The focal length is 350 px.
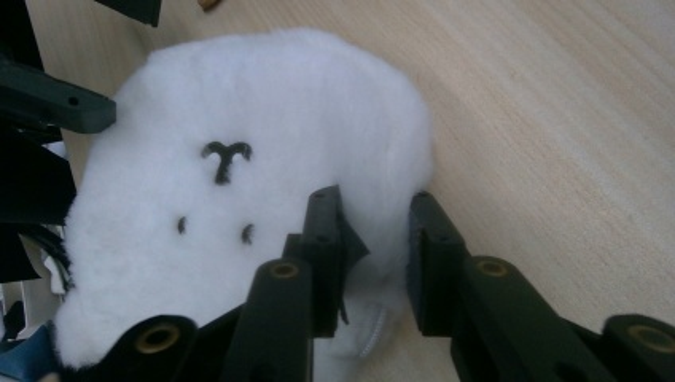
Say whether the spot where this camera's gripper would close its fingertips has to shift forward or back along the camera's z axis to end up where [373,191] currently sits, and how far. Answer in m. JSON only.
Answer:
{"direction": "back", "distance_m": 0.027}

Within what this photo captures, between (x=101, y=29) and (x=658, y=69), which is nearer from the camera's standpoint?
(x=658, y=69)

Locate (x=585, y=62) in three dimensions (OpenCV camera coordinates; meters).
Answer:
(0.074, -0.038, 0.102)

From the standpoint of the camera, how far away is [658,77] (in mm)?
95

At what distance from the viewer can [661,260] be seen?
88 millimetres

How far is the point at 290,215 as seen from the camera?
96 millimetres

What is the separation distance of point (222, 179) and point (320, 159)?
3.4 cm

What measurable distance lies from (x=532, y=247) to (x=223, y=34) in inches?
5.95

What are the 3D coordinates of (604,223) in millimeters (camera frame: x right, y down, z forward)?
(73, 9, 94)

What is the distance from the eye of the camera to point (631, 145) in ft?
0.309

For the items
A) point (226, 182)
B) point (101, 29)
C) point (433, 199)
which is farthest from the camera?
point (101, 29)

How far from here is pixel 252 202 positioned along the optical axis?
0.331 ft

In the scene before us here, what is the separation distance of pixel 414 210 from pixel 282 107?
0.048m

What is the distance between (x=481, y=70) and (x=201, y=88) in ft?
0.298

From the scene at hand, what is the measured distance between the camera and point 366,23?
13.2cm

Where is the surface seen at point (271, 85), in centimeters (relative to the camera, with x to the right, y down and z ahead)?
(-1.9, -3.0, 9.9)

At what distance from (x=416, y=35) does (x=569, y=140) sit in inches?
2.41

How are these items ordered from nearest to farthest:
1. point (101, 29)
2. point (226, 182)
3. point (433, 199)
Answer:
point (433, 199)
point (226, 182)
point (101, 29)

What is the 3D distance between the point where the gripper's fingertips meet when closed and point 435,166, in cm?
2.8

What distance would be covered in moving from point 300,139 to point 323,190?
17mm

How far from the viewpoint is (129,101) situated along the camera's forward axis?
13.4cm

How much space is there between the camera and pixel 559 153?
3.95 inches

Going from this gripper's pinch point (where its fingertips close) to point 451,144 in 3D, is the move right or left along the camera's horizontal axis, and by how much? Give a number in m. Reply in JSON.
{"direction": "right", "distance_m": 0.028}

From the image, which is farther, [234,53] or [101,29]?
[101,29]

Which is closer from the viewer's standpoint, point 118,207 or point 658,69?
point 658,69

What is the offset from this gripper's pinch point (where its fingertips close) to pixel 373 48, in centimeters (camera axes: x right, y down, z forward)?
(0.5, -6.0, 1.6)

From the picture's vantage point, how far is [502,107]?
0.108 m
